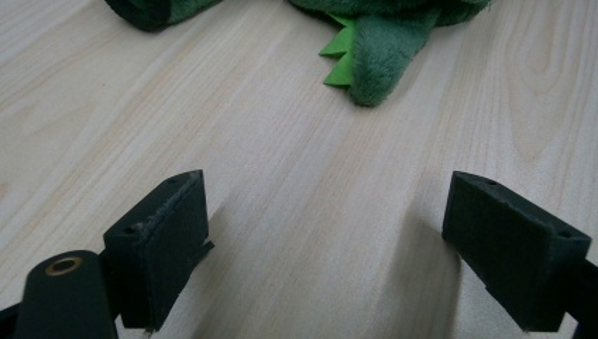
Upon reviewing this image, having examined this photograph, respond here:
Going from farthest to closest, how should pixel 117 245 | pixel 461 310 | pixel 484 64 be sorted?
pixel 484 64
pixel 461 310
pixel 117 245

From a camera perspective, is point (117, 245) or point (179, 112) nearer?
point (117, 245)

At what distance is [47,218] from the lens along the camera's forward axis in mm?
106

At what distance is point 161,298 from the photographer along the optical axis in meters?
0.064

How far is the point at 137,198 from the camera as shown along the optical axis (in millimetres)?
109

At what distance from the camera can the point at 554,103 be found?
13.0 cm

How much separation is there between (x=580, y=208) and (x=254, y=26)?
0.513 ft

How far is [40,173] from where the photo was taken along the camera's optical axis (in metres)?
0.114

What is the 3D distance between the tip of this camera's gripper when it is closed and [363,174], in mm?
15

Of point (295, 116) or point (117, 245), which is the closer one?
point (117, 245)

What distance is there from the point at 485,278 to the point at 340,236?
43 mm

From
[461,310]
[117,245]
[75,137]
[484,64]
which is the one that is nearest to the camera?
[117,245]

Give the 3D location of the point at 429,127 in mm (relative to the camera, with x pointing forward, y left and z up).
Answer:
(125, -53, 17)

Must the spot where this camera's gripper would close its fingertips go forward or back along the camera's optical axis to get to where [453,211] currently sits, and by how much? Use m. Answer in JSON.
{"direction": "back", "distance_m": 0.028}

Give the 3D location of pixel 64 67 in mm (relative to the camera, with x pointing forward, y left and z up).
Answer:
(140, 108, 47)

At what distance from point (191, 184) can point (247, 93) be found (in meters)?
0.065

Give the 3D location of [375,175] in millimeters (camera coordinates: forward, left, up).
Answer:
(114, -29, -2)

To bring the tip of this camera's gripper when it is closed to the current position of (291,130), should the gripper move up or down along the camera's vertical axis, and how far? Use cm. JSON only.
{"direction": "up", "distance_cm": 2.3}

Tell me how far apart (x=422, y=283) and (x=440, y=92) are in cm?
8.2

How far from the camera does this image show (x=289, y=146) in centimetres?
12.0

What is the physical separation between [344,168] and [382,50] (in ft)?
0.164

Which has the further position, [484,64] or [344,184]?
[484,64]

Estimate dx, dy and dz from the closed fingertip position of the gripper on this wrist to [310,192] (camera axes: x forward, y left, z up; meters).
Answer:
(-0.003, 0.005, -0.001)

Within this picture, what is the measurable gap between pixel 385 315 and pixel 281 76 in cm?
10.3

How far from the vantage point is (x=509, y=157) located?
4.64 inches

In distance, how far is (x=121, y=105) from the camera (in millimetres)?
129

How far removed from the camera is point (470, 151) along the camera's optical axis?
0.391 feet
